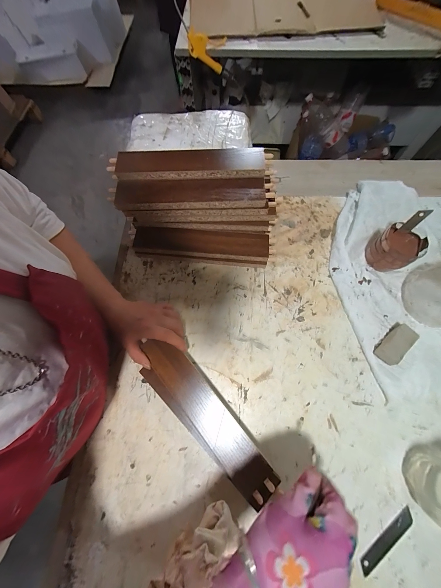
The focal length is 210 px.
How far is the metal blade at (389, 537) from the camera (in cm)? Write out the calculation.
Edges: (410, 512), (361, 569)
Physical size ≈ 10.0 cm
Size in pixels = √((410 - 361)² + (569 - 512)²) = 75 px
Depth = focal length × physical size / size in pixels = 210 × 10.0 / 75 = 28.0 cm
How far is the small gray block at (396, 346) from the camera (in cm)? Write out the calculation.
Edges: (409, 327), (381, 361)
Physical size ≈ 7.1 cm
Size in pixels = √((409 - 381)² + (361 - 327)²) = 44 px
Depth = focal length × physical size / size in pixels = 210 × 7.1 / 44 = 33.9 cm
